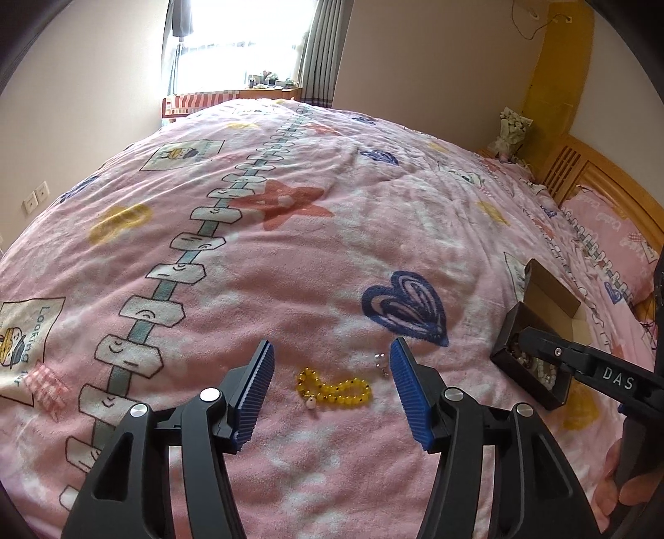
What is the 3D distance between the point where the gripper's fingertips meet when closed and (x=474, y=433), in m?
0.09

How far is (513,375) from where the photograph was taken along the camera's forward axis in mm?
270

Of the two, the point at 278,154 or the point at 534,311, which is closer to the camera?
the point at 534,311

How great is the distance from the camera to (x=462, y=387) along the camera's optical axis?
25.3 cm

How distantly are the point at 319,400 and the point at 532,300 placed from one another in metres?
0.36

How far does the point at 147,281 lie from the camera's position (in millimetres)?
255

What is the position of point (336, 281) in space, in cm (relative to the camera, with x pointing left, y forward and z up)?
(-0.7, 31.6, 0.6)

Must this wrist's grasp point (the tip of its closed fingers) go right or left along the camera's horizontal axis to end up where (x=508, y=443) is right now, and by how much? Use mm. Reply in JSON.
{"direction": "right", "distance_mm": 58}

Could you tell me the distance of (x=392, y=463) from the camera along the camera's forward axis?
0.19 m

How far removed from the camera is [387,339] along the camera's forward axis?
0.28 meters

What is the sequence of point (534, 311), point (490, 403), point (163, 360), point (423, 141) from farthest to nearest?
point (423, 141) > point (534, 311) > point (490, 403) > point (163, 360)

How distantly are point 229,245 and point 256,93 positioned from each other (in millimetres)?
1824

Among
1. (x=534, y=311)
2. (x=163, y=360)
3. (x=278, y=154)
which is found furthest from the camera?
(x=278, y=154)

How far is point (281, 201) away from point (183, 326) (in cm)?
26.2

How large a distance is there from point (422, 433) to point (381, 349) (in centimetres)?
20.2

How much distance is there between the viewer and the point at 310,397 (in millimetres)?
225

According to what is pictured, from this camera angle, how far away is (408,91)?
1387 millimetres

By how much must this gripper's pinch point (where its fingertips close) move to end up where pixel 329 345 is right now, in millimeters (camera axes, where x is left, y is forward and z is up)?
(1, 132, -28)

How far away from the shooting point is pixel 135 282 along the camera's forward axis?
0.820 ft

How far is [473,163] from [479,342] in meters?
1.04

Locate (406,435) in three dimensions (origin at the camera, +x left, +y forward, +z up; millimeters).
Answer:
(-74, 209, -144)

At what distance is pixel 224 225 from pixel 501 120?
80.14 inches

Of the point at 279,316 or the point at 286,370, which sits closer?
the point at 286,370

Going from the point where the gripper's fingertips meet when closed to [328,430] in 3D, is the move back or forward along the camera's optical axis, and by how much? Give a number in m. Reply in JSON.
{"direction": "forward", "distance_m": 0.072}

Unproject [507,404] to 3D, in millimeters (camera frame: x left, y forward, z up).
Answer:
(-227, 243, -152)

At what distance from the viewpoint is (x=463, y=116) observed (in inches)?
55.52

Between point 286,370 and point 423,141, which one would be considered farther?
point 423,141
